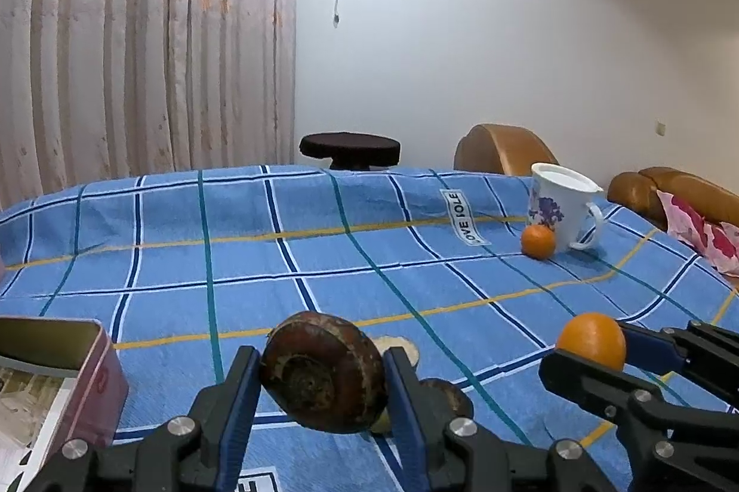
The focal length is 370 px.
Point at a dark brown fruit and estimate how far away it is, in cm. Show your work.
Position in the image: (322, 369)
Opposite edges: (275, 328), (376, 419)
Size in pixels = √((376 − 275)² + (419 − 328)²) = 136 px
Real size ≈ 4.3 cm
Distance from the camera = focal length × real size ÷ size in pixels = 370 × 4.3 ÷ 136 = 11.7 cm
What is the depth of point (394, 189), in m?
0.44
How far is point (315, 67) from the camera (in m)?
2.40
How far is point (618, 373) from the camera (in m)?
0.10
